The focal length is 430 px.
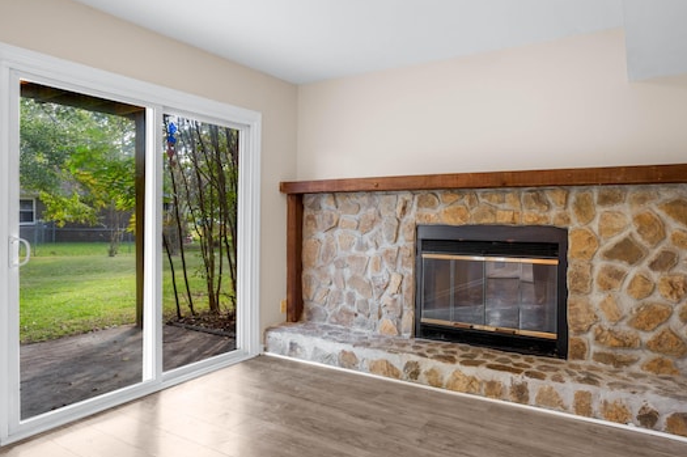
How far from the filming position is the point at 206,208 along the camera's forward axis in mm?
3436

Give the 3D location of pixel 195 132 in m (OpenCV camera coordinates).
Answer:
(-1.11, -0.72, 3.33)

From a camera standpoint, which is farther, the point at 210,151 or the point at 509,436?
the point at 210,151

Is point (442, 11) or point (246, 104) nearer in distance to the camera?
point (442, 11)

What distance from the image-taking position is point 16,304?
93.8 inches

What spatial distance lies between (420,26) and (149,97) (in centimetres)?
182

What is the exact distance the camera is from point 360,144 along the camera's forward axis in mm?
3722

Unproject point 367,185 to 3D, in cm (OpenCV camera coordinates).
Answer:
(19, -34, 343)

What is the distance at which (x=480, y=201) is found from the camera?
123 inches

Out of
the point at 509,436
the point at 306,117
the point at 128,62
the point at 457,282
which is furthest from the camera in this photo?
the point at 306,117

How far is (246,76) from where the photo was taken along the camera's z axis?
11.7 ft

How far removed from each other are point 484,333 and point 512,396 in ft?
1.90

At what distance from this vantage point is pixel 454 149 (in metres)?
3.26

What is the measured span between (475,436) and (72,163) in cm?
277

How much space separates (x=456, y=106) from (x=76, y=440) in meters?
3.15

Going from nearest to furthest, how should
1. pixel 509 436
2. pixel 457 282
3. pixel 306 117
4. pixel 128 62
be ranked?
pixel 509 436 < pixel 128 62 < pixel 457 282 < pixel 306 117

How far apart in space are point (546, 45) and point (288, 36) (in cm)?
176

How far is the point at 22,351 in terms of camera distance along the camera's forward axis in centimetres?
250

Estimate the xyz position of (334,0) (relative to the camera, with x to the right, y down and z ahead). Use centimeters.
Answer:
(-5, -129, 244)

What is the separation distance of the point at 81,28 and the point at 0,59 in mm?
479

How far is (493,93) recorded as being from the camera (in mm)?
3086

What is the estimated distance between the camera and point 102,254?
281 centimetres

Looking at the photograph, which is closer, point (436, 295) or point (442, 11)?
point (442, 11)
